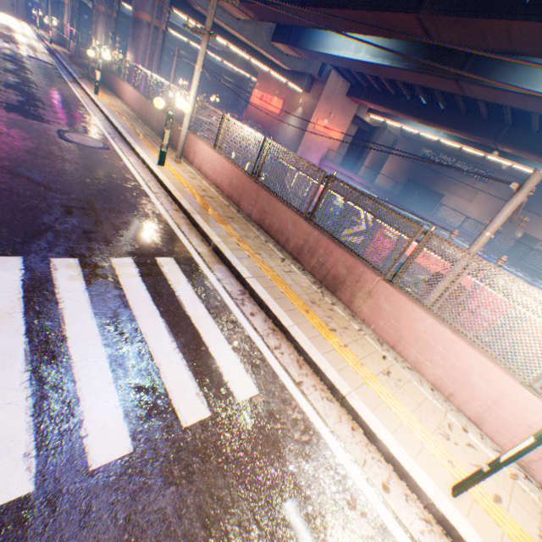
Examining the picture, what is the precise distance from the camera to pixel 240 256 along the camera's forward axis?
6109 mm

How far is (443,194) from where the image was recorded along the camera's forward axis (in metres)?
42.4

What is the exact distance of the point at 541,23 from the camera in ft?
25.1

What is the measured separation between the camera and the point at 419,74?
15.0 meters

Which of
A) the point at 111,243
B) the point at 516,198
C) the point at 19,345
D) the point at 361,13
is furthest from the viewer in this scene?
the point at 361,13

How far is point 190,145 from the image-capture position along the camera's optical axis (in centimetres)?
1082

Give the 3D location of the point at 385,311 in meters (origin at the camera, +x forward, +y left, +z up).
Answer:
(5.36, -2.27, -0.79)

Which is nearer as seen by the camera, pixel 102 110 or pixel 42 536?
pixel 42 536

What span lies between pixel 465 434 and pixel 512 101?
53.5 ft

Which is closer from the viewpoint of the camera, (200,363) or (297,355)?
(200,363)

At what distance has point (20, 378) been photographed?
2654mm

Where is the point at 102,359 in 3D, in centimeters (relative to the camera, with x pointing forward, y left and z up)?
(313, 195, -102)

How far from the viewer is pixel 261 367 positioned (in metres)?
3.96

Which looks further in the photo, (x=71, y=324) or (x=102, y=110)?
(x=102, y=110)

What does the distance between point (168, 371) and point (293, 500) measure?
193cm

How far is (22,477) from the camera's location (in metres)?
2.11

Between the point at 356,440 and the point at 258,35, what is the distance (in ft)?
93.4

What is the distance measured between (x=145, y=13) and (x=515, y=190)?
24.1 metres

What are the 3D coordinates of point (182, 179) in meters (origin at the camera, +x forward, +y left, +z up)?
(8.94, 2.92, 3.00)

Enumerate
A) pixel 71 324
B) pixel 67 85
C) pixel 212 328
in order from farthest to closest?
pixel 67 85
pixel 212 328
pixel 71 324

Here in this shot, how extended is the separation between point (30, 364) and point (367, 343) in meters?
4.96

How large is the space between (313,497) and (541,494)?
350 cm

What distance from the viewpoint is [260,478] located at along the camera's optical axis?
275 centimetres
